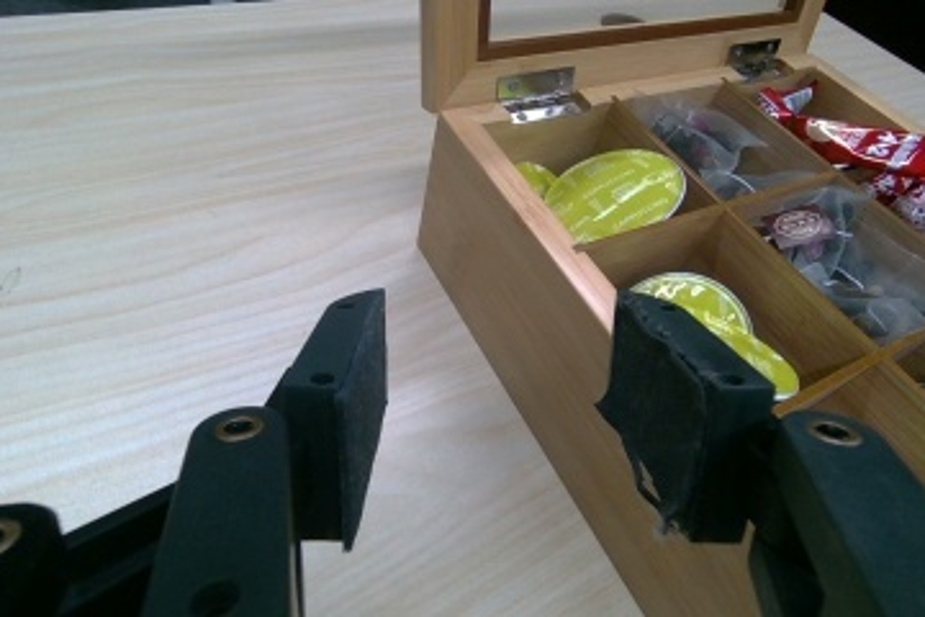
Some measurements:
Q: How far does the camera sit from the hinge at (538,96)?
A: approx. 9.1 in
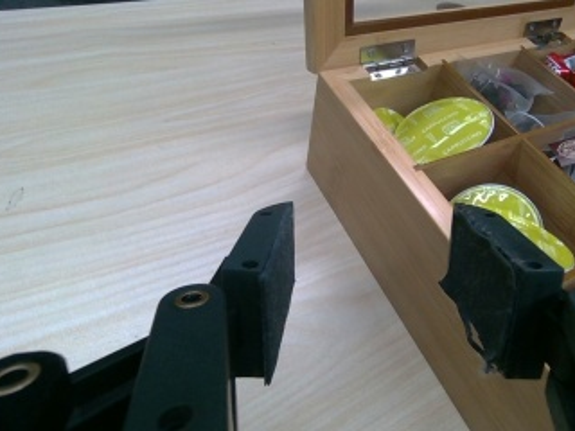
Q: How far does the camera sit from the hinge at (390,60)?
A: approx. 8.9 in
